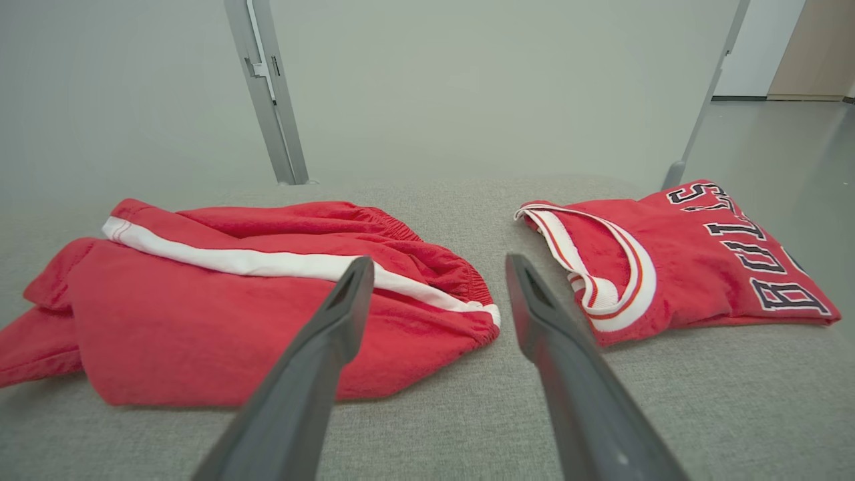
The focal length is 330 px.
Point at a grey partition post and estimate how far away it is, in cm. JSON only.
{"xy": [271, 122], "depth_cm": 70.0}
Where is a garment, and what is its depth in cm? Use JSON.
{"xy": [669, 258], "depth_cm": 24.0}
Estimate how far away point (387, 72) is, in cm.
66.7
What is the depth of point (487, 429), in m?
0.173
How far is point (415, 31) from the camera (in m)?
0.633
